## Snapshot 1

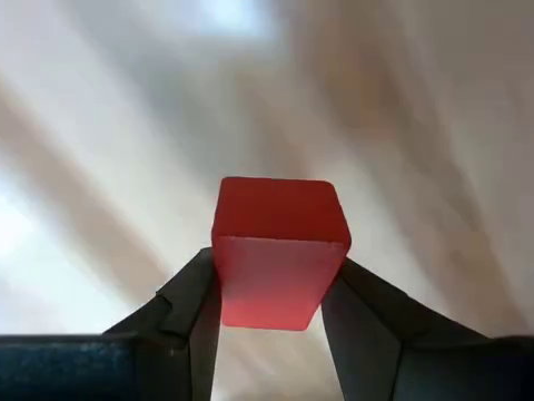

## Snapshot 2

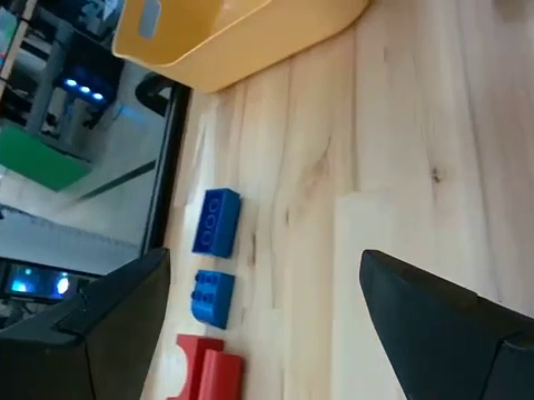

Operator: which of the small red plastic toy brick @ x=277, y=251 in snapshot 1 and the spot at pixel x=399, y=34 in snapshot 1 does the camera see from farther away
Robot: The spot at pixel x=399, y=34 in snapshot 1
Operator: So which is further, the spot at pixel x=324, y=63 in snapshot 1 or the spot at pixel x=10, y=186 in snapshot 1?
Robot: The spot at pixel x=10, y=186 in snapshot 1
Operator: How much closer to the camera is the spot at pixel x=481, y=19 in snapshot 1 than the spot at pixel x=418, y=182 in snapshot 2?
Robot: 5.2 in
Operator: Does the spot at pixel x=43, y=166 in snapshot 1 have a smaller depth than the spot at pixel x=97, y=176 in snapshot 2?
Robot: Yes
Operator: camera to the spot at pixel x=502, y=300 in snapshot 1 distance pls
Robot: Roughly 6.7 in
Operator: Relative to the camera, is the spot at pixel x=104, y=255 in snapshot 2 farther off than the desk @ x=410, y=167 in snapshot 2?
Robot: Yes
